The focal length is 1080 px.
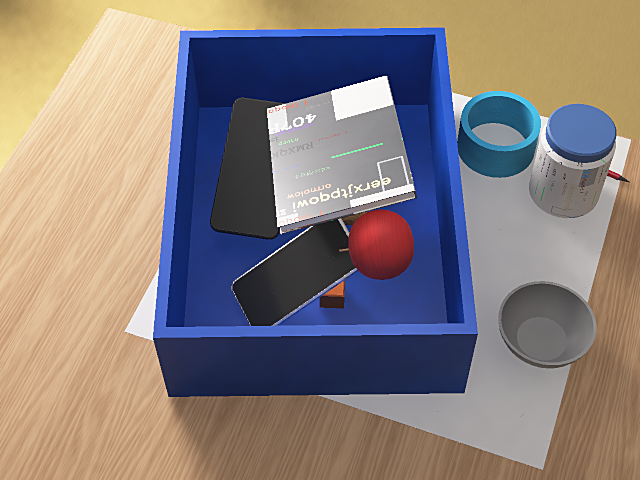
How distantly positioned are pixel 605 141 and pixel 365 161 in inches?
10.24

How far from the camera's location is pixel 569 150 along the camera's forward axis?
44.52 inches

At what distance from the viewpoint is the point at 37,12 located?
2.75m

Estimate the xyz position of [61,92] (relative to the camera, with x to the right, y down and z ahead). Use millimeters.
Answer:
(-319, -182, 1336)

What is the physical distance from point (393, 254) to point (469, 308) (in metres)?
0.09

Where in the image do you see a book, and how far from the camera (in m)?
(337, 155), 1.108 m

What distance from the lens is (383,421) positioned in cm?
107.9

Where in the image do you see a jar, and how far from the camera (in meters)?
[572,160], 1.138 meters

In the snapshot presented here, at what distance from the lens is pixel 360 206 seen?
104.7 centimetres

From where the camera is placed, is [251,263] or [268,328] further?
[251,263]

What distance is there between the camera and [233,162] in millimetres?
1195

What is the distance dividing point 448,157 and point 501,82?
154.3cm

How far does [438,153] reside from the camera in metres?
1.20

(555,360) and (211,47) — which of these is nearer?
(555,360)

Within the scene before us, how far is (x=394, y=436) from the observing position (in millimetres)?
1069

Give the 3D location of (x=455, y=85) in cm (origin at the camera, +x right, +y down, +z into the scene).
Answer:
(32.6, -37.1, 259.7)

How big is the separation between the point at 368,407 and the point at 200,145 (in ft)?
1.28

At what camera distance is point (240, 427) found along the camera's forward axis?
1.08 metres

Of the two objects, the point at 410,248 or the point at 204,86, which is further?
the point at 204,86
